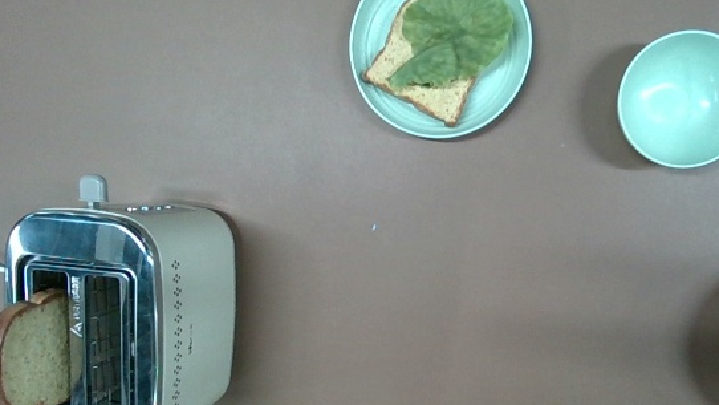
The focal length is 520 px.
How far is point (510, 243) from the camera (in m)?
0.599
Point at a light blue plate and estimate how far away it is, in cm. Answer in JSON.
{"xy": [496, 88], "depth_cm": 57.0}
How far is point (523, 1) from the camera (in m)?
0.548
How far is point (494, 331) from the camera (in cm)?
61.4
